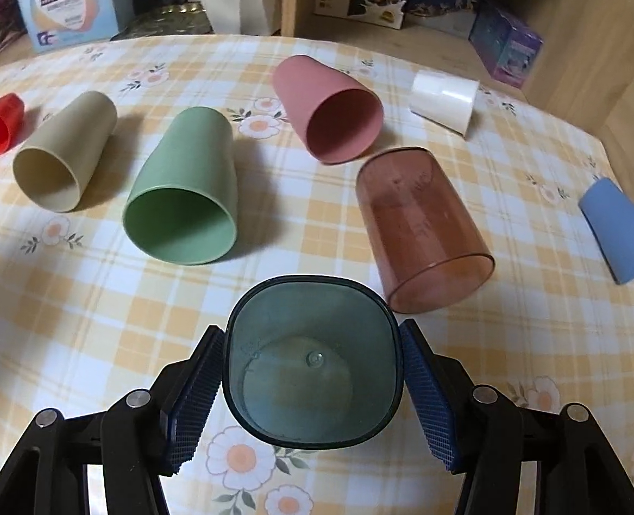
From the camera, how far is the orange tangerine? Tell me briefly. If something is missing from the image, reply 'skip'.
skip
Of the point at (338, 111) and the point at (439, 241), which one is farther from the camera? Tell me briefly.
Farther: the point at (338, 111)
